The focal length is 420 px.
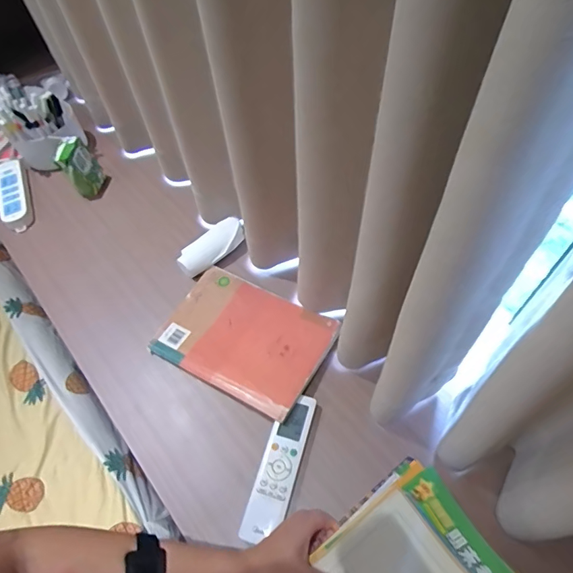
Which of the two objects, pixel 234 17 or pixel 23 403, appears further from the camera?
pixel 23 403

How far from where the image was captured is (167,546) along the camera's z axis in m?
0.41

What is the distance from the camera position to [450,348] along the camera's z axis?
453 millimetres

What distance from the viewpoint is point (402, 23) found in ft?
0.80

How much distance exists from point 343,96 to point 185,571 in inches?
18.10

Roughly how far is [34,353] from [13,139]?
0.57 meters

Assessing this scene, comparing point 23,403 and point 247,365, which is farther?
point 23,403

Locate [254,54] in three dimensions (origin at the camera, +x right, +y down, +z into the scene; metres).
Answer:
(-0.036, -0.265, 0.476)

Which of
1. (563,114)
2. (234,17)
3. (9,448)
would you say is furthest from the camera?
(9,448)

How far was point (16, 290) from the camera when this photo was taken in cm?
127.0

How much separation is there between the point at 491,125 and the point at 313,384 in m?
0.47

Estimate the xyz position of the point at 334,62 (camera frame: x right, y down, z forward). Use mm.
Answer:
(39, -184, 343)

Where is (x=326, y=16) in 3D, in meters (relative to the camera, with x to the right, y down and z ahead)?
(0.030, -0.202, 0.312)

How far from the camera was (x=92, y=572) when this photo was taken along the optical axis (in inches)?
14.47

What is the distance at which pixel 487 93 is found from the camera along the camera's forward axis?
0.21m

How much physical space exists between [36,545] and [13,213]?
69.5 centimetres

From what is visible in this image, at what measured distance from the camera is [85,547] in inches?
14.99

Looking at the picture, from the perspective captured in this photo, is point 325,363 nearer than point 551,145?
No

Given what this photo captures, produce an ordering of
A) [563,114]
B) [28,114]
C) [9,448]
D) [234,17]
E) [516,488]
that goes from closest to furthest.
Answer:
[563,114]
[234,17]
[516,488]
[28,114]
[9,448]

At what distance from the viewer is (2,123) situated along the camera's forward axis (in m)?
0.82

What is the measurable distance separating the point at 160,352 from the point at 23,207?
45.8 cm

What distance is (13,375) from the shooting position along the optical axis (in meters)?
1.09

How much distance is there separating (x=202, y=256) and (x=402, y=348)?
1.417ft
